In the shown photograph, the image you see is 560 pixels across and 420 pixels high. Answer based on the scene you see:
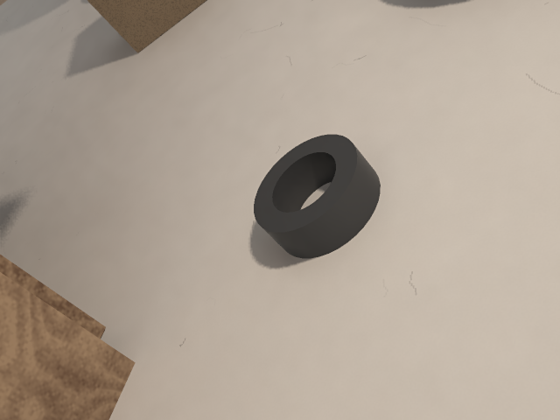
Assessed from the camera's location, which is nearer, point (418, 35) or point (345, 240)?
point (345, 240)

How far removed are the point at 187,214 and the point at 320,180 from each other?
89mm

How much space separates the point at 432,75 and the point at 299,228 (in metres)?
0.101

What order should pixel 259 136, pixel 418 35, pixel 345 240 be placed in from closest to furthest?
pixel 345 240
pixel 418 35
pixel 259 136

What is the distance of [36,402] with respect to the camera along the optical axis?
0.275 metres

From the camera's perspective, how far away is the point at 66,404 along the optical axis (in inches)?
11.23

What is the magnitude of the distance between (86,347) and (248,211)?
97mm

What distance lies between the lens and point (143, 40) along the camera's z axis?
566 mm

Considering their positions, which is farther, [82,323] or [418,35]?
[418,35]

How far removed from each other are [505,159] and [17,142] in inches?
19.12

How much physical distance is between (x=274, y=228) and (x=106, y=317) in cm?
12.2

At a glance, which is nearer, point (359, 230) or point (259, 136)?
point (359, 230)

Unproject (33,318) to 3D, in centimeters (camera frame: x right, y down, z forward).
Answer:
(-9.9, 4.4, 27.9)

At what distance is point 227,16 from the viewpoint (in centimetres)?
50.6

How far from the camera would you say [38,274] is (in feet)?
1.409

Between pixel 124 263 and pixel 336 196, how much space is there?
0.153m

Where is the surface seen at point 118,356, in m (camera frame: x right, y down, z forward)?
(-0.072, 0.065, 0.307)

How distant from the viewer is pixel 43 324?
281 millimetres

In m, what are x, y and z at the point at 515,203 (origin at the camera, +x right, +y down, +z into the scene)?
(0.082, -0.002, 0.239)

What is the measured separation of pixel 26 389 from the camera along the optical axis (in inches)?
10.74

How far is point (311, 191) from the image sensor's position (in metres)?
0.312

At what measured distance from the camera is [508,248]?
229 millimetres

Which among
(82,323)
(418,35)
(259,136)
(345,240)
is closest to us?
(345,240)
